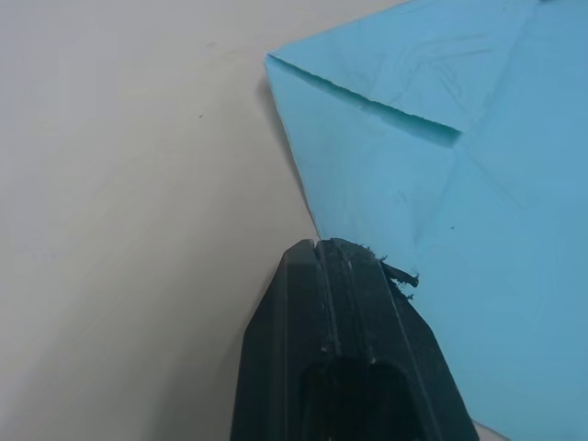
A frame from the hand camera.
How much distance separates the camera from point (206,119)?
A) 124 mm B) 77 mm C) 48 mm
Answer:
A
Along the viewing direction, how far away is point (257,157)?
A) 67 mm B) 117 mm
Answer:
B
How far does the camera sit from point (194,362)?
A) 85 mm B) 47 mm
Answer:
A
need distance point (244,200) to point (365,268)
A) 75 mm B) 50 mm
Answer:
B
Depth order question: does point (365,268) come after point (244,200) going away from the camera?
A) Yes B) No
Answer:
B
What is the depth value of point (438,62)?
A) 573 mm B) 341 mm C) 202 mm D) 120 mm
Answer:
D
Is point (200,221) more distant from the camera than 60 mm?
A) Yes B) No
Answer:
A
